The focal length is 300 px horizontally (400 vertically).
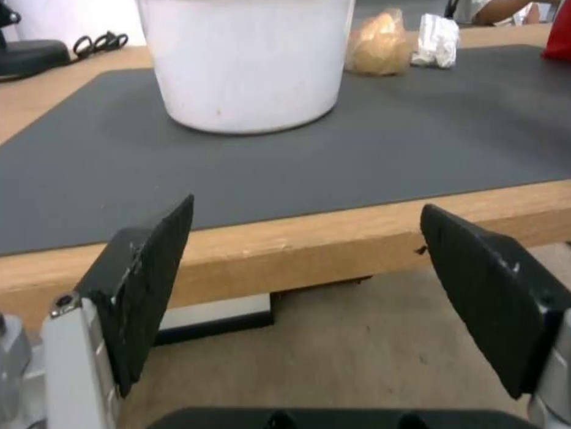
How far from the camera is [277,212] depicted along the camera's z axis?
0.180m

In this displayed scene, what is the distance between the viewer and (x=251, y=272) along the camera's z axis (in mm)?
164

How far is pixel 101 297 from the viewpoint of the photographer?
76 mm

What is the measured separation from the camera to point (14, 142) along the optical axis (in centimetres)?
25.7

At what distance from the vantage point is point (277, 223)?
6.91 inches

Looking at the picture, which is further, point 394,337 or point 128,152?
point 394,337

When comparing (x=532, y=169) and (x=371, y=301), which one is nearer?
(x=532, y=169)

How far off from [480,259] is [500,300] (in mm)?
11

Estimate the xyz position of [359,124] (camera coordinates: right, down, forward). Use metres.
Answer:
(0.069, -0.063, 0.279)

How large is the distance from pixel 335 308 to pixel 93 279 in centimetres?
115.0

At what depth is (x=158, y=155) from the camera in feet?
0.777

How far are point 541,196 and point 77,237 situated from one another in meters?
0.282

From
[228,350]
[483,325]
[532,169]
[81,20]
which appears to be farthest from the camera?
[228,350]

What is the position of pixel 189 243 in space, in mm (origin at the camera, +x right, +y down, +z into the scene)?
(-53, 12, 164)

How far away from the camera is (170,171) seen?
0.710 ft

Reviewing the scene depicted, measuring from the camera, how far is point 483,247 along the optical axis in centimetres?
8.7

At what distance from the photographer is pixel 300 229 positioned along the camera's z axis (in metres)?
0.171

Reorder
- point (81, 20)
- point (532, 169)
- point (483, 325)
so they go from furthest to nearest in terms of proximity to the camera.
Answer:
point (81, 20), point (532, 169), point (483, 325)

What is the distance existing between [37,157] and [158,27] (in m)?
0.126

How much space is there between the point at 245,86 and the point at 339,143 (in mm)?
84

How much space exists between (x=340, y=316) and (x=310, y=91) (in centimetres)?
98.2

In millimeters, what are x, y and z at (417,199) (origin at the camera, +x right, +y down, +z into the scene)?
(84, -7, 189)

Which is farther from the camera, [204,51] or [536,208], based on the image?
[204,51]
